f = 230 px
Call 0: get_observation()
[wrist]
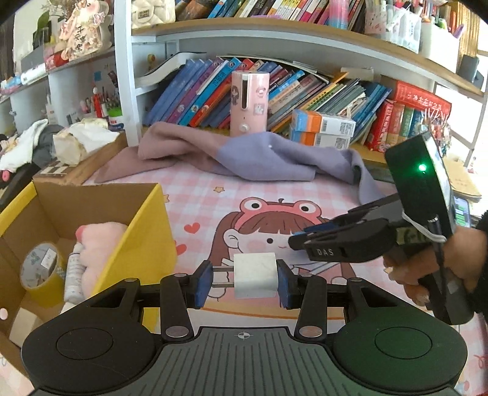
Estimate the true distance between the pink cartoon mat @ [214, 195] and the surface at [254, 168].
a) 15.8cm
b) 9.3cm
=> b) 9.3cm
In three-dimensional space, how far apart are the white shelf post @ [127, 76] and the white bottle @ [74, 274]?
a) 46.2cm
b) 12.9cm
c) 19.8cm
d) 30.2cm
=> a) 46.2cm
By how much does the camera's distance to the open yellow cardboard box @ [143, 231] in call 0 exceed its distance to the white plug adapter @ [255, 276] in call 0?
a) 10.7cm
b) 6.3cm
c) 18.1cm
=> b) 6.3cm
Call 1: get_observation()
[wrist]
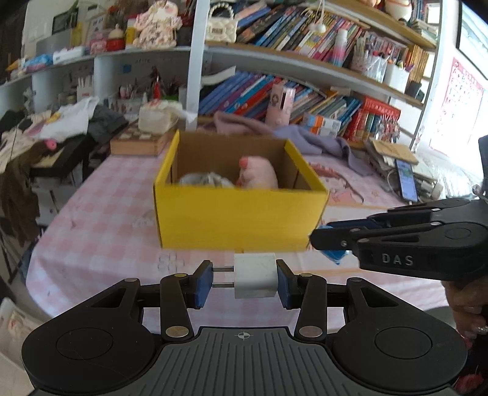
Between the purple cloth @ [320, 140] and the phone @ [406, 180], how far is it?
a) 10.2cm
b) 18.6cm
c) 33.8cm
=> c) 33.8cm
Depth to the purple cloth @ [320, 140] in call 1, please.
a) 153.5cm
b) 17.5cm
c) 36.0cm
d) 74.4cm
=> d) 74.4cm
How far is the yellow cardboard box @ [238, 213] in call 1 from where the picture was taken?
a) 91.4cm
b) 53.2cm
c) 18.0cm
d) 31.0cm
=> d) 31.0cm
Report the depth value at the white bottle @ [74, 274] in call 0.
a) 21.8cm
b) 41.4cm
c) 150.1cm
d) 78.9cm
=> a) 21.8cm
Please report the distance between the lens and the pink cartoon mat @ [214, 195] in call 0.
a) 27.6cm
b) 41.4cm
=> b) 41.4cm
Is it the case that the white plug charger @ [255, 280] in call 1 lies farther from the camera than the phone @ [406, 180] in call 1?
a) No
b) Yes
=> a) No
